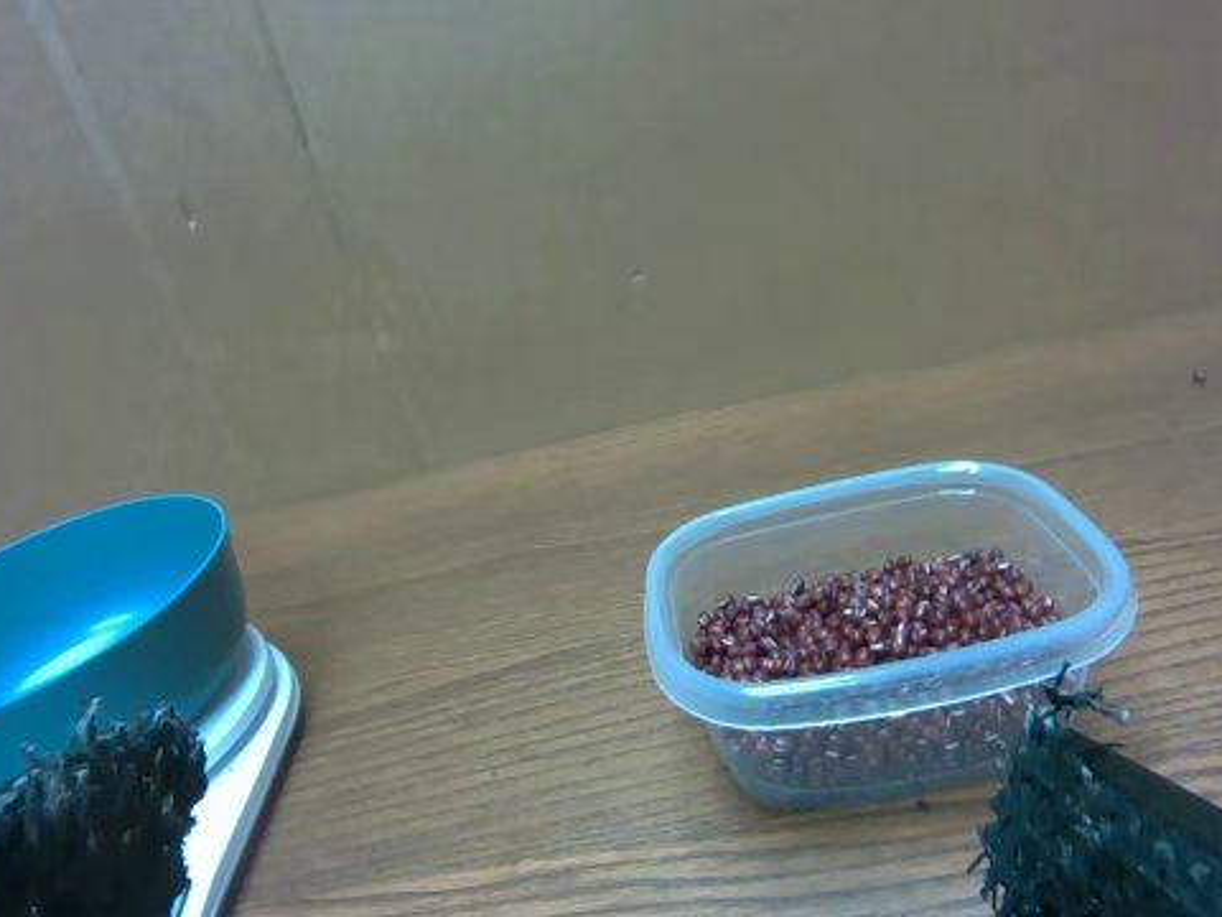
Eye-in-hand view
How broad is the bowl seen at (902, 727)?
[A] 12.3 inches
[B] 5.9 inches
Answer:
B
